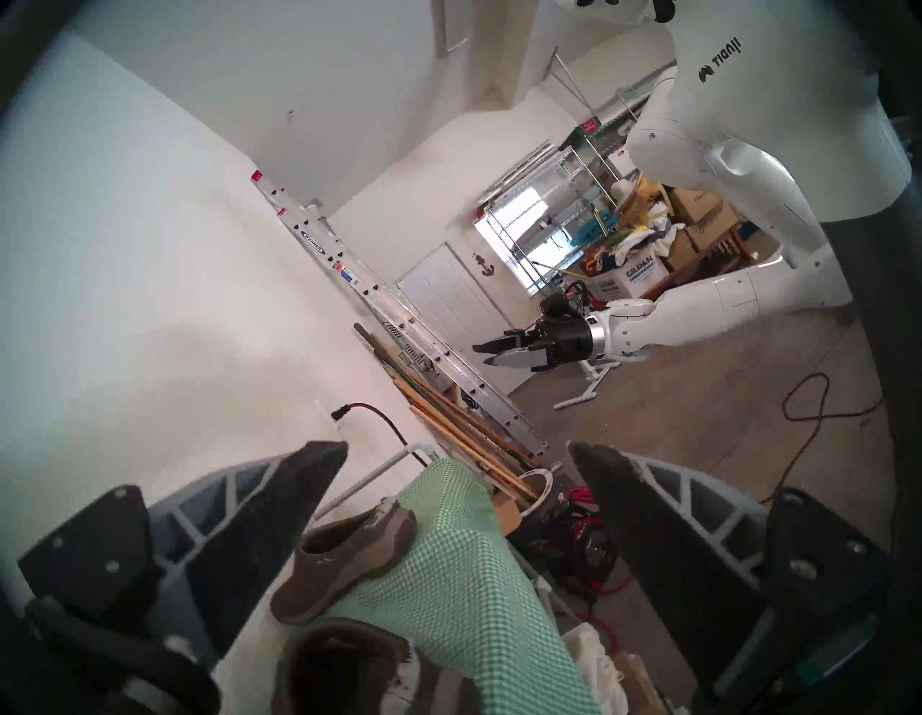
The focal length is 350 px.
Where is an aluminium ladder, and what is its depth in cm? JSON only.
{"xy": [318, 239], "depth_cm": 212.0}
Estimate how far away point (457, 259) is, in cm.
424.8
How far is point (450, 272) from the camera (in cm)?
426.8
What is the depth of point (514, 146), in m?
4.02
